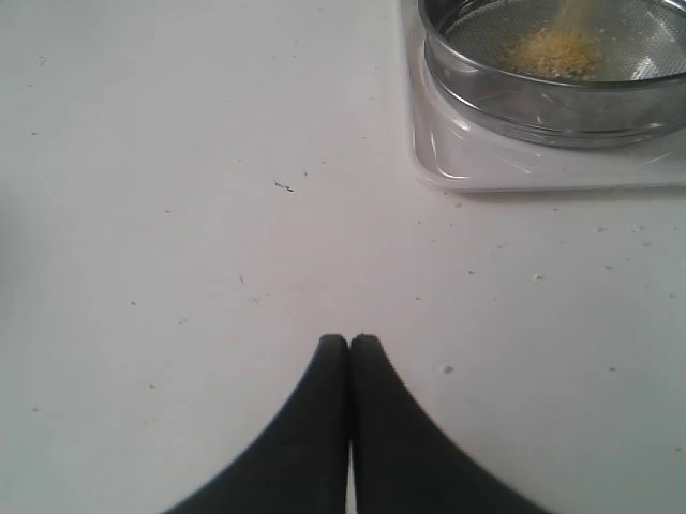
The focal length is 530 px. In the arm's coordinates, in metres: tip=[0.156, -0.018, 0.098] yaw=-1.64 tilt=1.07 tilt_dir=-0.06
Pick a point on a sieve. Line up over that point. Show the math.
Sieve: pixel (629, 101)
Going straight down, the gripper lands at: (349, 500)
Offset right in the image ≈ 0.149 m
Offset up in the image ≈ 0.181 m
Image right, in the arm's axes = (cos(yaw), sin(yaw)) = (cos(-1.64), sin(-1.64)) = (-0.069, -0.998)
Image up, in the arm's axes = (-sin(yaw), cos(yaw)) = (0.998, -0.069)
Move = offset right · image right + offset up · image up = 0.149 · (-0.069, -0.998) + 0.181 · (0.998, -0.069) = (0.170, -0.161) m
Target = tip + move = (0.156, -0.018) + (0.170, -0.161) = (0.326, -0.179) m
Length of the move = √(0.170² + (-0.161)²) = 0.234 m
Already lined up (within 0.02 m)? 0.234 ≥ 0.02, so no
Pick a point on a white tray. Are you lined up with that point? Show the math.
White tray: pixel (465, 157)
Going straight down, the gripper lands at: (349, 500)
Offset right in the image ≈ 0.073 m
Offset up in the image ≈ 0.191 m
Image right, in the arm's axes = (cos(yaw), sin(yaw)) = (cos(-1.64), sin(-1.64)) = (-0.069, -0.998)
Image up, in the arm's axes = (-sin(yaw), cos(yaw)) = (0.998, -0.069)
Move = offset right · image right + offset up · image up = 0.073 · (-0.069, -0.998) + 0.191 · (0.998, -0.069) = (0.186, -0.086) m
Target = tip + move = (0.156, -0.018) + (0.186, -0.086) = (0.342, -0.104) m
Length of the move = √(0.186² + (-0.086)²) = 0.205 m
Lined up (within 0.02 m)? 0.205 ≥ 0.02, so no
